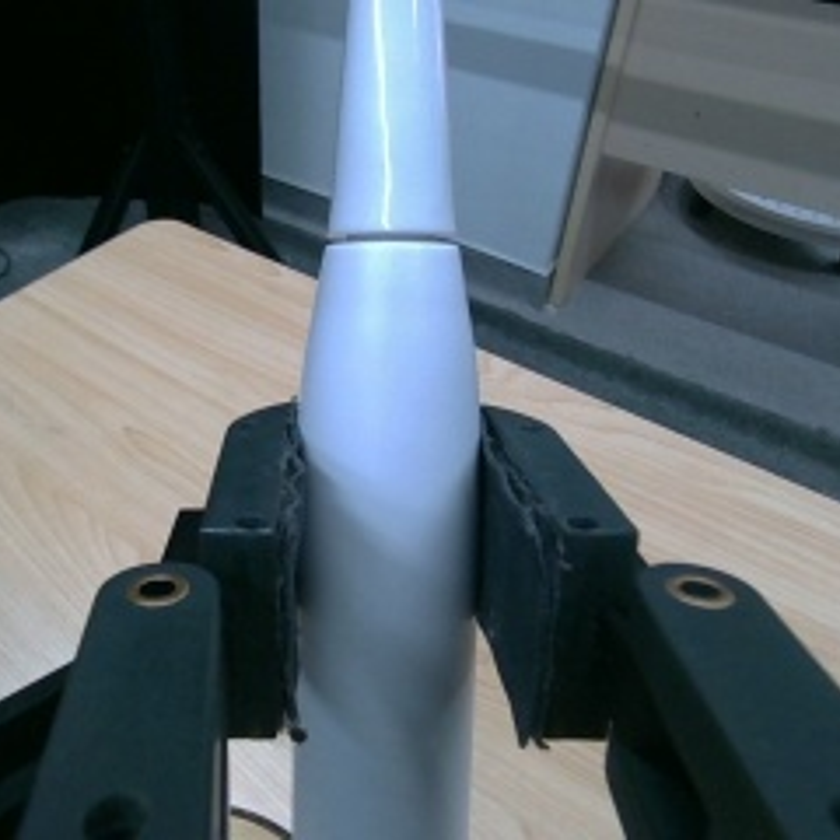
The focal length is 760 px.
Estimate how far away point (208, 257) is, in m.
0.549
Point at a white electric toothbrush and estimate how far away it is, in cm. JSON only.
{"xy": [390, 411], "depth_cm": 8.9}
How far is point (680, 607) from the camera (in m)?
0.067
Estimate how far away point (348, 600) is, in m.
0.091
